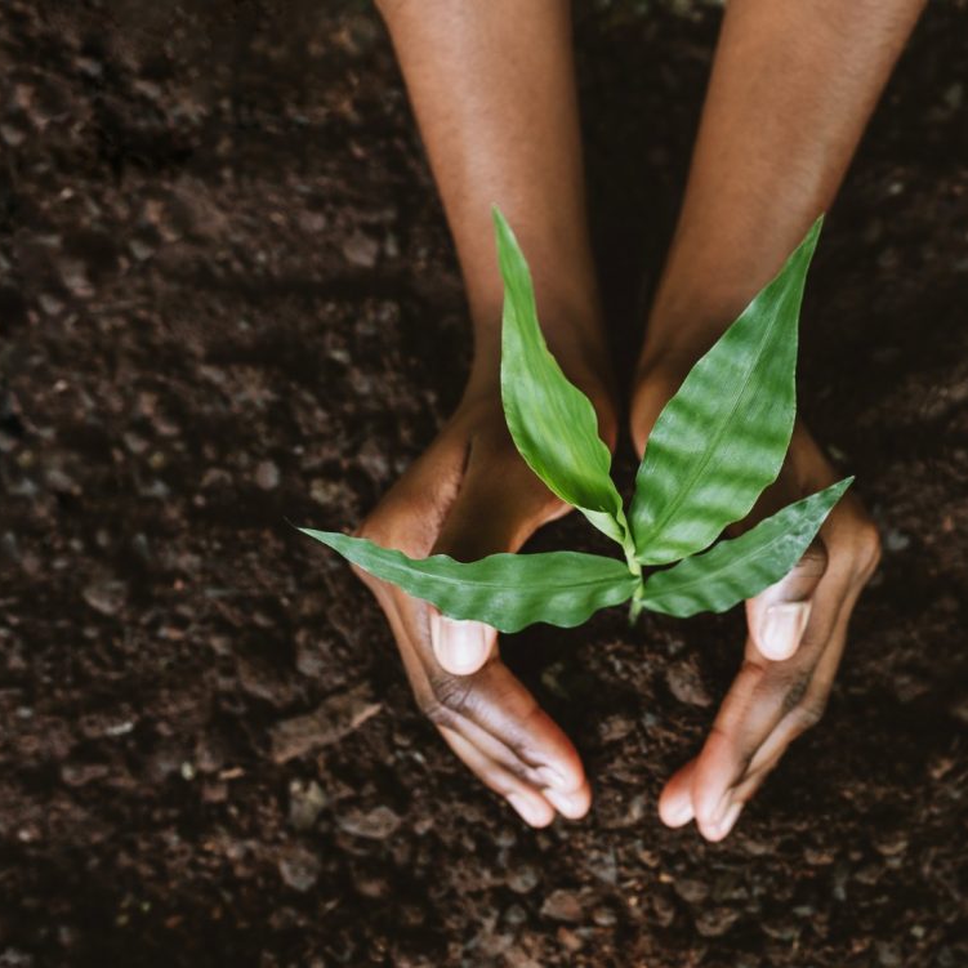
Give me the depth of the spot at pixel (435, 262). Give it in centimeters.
68 centimeters.
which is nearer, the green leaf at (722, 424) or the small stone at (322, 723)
The green leaf.
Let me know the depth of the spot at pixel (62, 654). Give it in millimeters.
656 millimeters.
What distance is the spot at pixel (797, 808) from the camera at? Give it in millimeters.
643 millimeters.
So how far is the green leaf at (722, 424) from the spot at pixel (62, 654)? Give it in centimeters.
35 centimeters.
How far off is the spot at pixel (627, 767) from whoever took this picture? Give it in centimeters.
63 centimeters.
